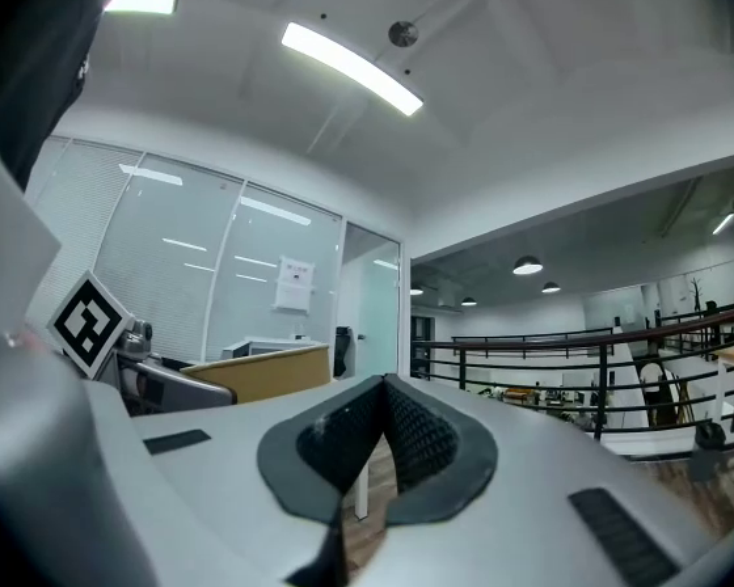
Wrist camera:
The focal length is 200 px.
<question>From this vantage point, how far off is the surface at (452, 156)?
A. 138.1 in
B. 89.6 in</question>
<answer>B.</answer>
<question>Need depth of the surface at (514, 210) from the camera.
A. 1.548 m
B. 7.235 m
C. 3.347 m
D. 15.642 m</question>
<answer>A.</answer>
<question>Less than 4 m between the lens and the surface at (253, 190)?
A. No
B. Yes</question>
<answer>B.</answer>
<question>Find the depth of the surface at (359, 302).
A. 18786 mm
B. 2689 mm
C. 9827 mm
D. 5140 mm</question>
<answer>B.</answer>
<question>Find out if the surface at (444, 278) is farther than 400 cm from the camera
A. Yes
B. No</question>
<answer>A.</answer>
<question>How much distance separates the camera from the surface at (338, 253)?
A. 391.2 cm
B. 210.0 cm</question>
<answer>B.</answer>
